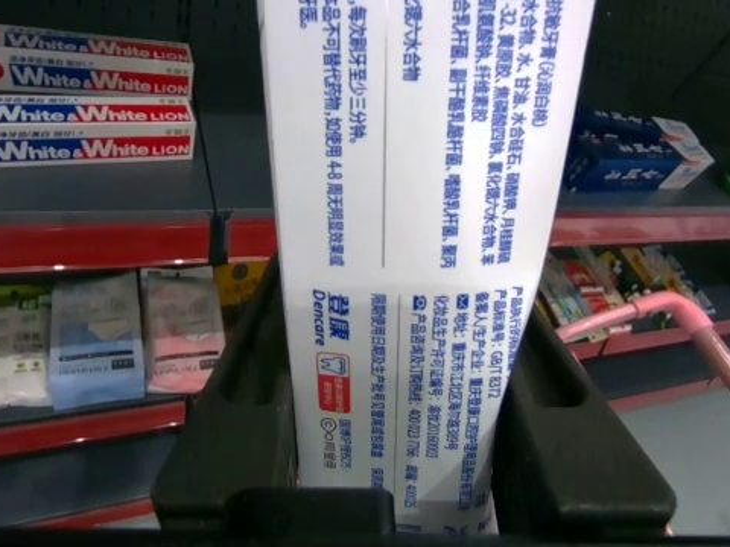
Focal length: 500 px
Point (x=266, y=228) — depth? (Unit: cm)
~43.5 cm
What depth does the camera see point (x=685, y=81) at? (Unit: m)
~1.076 m
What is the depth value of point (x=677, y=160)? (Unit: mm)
~675 mm
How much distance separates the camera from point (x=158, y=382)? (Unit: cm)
~70.8 cm
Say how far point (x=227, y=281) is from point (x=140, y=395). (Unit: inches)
~9.3 in
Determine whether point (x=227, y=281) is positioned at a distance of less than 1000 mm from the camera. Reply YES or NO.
YES
